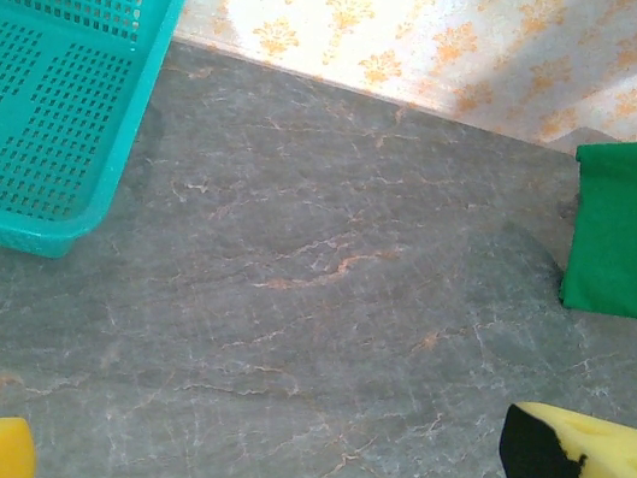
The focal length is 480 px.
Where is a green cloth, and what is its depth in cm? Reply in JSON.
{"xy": [608, 267], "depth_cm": 52.4}
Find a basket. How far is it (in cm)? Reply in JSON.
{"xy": [19, 69], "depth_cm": 48.7}
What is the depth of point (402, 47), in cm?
58.8
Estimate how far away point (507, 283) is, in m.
0.541
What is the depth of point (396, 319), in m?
0.472
